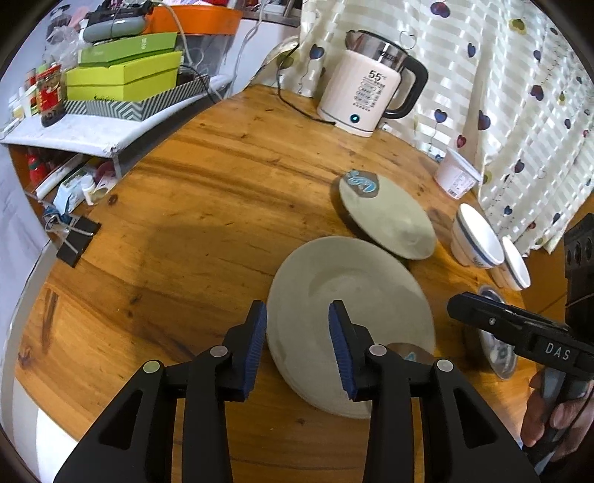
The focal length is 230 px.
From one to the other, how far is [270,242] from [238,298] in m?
0.062

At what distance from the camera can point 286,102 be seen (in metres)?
0.428

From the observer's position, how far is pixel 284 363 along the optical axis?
126 mm

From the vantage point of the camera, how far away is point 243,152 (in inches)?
10.87

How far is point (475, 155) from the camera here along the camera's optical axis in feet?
1.683

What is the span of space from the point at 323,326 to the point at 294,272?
0.044m

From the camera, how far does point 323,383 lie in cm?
12.5

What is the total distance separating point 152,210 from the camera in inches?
7.22

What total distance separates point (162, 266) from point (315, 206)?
170mm

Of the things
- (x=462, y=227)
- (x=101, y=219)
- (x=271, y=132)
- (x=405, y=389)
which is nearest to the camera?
(x=405, y=389)

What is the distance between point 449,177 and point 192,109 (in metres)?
0.604

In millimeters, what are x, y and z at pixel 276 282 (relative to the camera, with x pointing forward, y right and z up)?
(153, -13, -23)

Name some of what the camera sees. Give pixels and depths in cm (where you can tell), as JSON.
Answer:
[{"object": "round wooden table", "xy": [208, 208], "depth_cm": 20.5}, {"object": "white kettle", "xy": [368, 96], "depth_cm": 37.4}, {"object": "white tub", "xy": [454, 174], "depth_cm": 40.9}, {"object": "smaller white bowl", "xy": [516, 268]}, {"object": "blue band", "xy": [478, 242]}]

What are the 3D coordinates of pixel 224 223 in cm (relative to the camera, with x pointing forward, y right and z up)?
(20.1, -6.5, 2.4)

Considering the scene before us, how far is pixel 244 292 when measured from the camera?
0.170 metres

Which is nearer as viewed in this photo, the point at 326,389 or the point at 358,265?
the point at 326,389

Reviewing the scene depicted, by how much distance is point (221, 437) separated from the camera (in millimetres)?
41

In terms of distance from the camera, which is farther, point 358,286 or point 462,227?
point 462,227
